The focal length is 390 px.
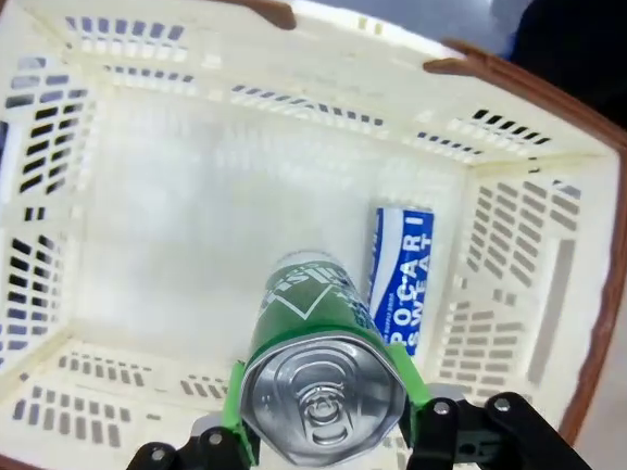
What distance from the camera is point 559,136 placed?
0.21m

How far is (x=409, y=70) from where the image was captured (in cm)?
18.6

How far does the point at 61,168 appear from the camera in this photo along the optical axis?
253 millimetres

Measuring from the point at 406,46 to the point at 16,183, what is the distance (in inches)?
9.14

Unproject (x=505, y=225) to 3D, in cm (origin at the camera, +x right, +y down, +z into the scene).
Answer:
(16.8, -1.0, 31.7)

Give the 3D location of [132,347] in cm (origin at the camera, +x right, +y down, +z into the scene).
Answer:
(-17.0, 10.5, 33.1)

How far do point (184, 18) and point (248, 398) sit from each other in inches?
6.68

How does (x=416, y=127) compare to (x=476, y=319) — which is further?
(x=476, y=319)

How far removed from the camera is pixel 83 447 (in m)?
0.17

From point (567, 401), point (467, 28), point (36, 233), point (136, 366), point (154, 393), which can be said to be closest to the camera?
point (567, 401)

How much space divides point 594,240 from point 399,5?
312 millimetres

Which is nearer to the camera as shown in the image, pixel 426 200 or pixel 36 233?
pixel 36 233

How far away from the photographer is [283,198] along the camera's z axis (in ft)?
1.15

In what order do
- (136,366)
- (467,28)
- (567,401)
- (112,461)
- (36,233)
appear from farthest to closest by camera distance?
(467,28), (136,366), (36,233), (567,401), (112,461)

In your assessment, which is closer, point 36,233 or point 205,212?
point 36,233

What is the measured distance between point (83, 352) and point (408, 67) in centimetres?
33.0

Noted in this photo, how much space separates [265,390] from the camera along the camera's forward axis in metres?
0.11

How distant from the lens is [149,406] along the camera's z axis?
24.4 centimetres

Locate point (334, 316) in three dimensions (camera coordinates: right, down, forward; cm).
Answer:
(0.7, 2.6, 12.2)

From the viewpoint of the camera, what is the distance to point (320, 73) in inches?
8.54

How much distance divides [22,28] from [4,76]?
0.03 metres

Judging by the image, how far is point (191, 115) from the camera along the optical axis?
32.8 centimetres

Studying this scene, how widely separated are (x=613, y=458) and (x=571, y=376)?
24.04 inches
